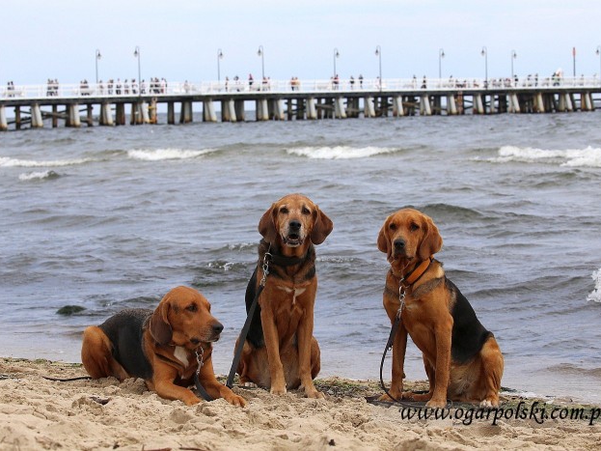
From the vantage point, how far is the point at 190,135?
4817cm

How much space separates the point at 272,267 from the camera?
6.18 m

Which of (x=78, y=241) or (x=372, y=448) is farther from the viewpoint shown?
(x=78, y=241)

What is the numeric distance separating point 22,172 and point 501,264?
21368mm

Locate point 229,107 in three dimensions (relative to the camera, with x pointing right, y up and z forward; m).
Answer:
(-4.64, 7.65, 65.39)

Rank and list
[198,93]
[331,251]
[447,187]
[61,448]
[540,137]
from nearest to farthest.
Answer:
[61,448]
[331,251]
[447,187]
[540,137]
[198,93]

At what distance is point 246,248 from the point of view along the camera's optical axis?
1400cm

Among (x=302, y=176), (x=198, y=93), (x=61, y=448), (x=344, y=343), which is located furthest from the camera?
(x=198, y=93)

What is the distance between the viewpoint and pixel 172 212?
18.7m

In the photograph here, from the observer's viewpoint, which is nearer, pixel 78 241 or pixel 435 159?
pixel 78 241

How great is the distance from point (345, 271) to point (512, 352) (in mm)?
3952

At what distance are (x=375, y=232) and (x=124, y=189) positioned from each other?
9611 millimetres

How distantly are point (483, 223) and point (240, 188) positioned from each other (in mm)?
7996

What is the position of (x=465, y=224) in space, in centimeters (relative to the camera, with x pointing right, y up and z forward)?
(261, 2, 1588)

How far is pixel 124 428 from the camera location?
467 centimetres

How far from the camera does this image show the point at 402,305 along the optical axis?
5885 millimetres

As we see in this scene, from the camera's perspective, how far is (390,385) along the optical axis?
261 inches

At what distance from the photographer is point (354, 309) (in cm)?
1037

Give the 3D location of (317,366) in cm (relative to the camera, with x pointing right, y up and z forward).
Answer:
(12, -94, 668)

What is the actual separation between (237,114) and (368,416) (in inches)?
2417

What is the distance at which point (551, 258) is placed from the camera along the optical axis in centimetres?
1236

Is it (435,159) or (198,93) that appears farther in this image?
(198,93)

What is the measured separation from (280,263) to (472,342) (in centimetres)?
126
